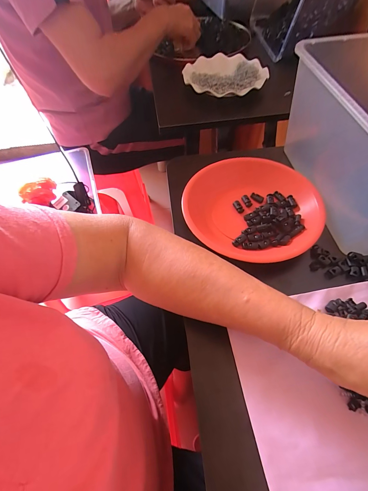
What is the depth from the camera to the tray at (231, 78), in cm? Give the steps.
Edge pixels: (182, 77), (269, 72)
True size parallel to the image plane ≈ 20.0 cm
Size in the image = √((269 − 182)² + (77 − 72)²) = 87 px
Focal length ≈ 240 px
Depth = focal length × true size / size in the image = 240 × 20.0 / 87 = 55.2 cm
